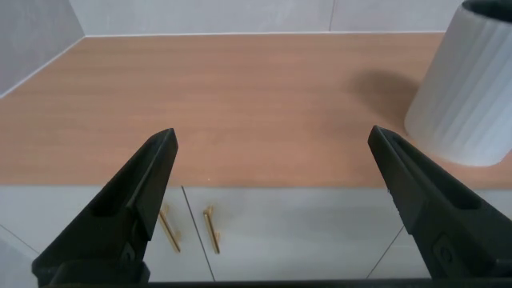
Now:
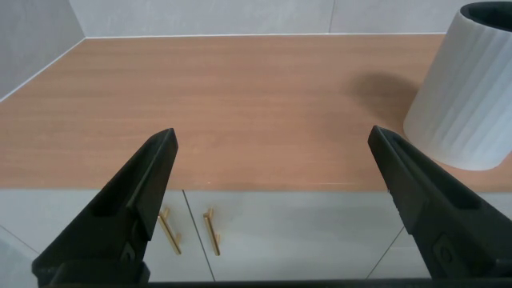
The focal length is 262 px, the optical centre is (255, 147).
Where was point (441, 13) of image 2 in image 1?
[441, 11]
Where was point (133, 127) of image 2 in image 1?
[132, 125]
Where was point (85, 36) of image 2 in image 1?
[84, 34]
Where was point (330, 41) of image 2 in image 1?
[330, 39]
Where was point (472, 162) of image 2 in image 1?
[473, 159]
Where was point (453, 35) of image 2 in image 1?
[454, 31]
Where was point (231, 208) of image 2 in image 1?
[231, 205]
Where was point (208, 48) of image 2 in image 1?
[208, 46]
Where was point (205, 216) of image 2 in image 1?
[204, 213]
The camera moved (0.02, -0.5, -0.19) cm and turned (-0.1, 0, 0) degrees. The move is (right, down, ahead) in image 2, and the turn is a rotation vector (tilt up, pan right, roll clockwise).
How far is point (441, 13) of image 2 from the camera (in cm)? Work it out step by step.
In image 1: (441, 11)
Lens distortion: small
With the camera's turn undone = (441, 11) rotated by (0.1, 0, 0) degrees = (441, 10)
Parallax in y = 10 - 13 = -3 px, too small to triangulate
Depth ≈ 78.3 cm
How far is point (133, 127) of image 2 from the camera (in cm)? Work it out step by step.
In image 1: (132, 125)
Lens distortion: small
With the camera's turn undone = (132, 125) rotated by (0.1, 0, 0) degrees = (132, 125)
Parallax in y = 125 - 127 = -2 px, too small to triangulate
Depth ≈ 52.1 cm
